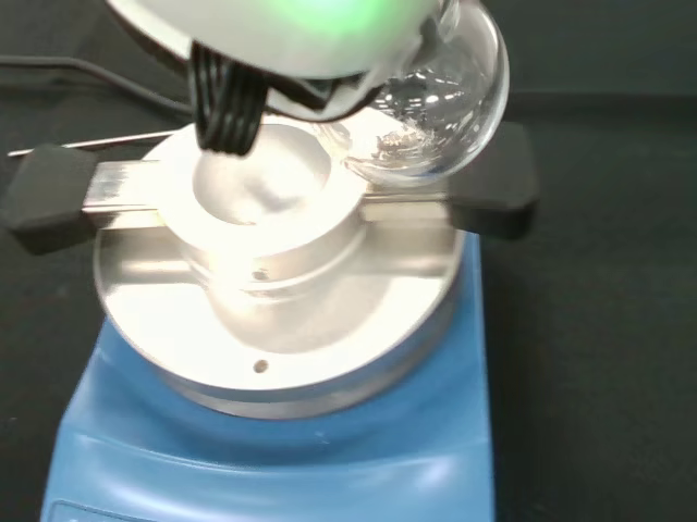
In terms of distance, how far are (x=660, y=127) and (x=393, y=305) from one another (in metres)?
0.251

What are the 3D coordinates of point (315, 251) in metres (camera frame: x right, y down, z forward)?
(-0.013, -0.004, 0.229)

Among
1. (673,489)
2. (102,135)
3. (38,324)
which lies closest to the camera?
(673,489)

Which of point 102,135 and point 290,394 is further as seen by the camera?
point 102,135

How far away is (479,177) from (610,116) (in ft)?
0.715

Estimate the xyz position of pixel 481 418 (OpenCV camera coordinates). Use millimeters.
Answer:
(47, 56, 240)

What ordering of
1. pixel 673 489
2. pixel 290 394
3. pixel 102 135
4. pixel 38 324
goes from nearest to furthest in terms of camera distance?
pixel 290 394, pixel 673 489, pixel 38 324, pixel 102 135

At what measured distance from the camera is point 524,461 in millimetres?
288

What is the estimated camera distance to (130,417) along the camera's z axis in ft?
0.837

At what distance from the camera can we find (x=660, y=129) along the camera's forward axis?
39.6 centimetres

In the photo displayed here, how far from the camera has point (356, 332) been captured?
23.2cm

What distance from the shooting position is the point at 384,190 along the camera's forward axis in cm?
23.5

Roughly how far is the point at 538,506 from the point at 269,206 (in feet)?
0.544

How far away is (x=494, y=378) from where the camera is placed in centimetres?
31.1

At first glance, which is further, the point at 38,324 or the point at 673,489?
the point at 38,324

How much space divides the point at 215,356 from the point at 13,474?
0.465 ft

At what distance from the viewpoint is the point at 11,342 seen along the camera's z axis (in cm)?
34.6

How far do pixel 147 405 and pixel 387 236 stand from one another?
113 mm

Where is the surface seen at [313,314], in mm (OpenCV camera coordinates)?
(-14, 19, 238)

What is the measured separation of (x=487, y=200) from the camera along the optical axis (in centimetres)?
22.3

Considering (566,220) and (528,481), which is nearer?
(528,481)

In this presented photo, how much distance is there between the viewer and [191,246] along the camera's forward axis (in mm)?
230

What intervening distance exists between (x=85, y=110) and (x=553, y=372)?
339mm
